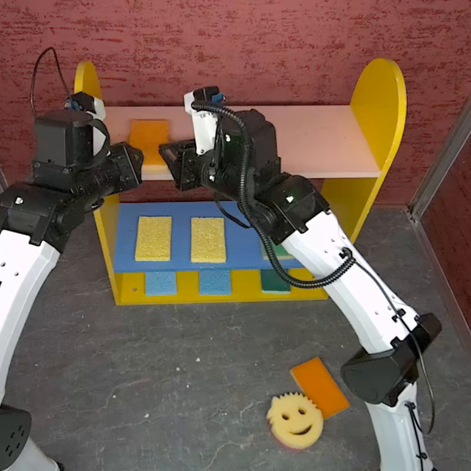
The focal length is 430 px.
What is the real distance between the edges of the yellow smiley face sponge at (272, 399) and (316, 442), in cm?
10.8
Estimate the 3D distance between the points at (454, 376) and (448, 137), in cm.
58.4
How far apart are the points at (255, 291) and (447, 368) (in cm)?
44.4
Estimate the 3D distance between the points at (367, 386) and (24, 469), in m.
0.465
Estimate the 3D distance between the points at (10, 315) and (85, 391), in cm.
50.2
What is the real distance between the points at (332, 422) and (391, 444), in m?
0.244
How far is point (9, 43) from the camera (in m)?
0.912
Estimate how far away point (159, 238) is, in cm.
95.6
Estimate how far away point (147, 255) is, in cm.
92.3
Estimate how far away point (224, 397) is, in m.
0.890
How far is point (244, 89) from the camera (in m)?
0.980
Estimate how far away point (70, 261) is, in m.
1.112
